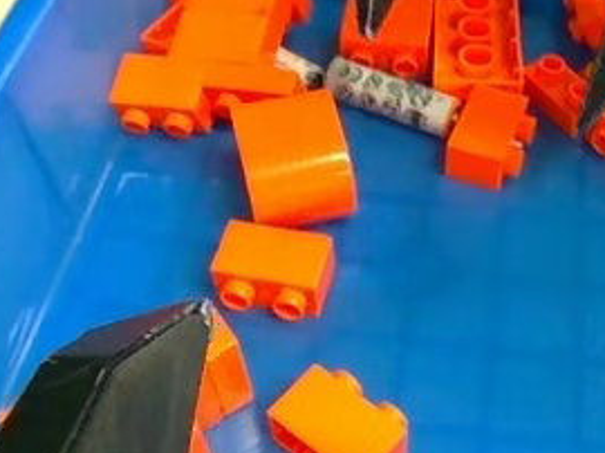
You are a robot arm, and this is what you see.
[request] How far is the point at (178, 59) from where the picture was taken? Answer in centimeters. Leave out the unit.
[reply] 28.6
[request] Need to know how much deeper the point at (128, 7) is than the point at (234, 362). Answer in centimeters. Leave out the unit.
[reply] 7.9
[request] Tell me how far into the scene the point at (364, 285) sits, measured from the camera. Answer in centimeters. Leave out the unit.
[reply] 24.9
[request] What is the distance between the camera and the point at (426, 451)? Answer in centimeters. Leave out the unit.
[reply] 21.5
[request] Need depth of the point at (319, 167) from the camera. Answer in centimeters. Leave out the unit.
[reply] 24.6
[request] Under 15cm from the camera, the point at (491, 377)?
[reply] no
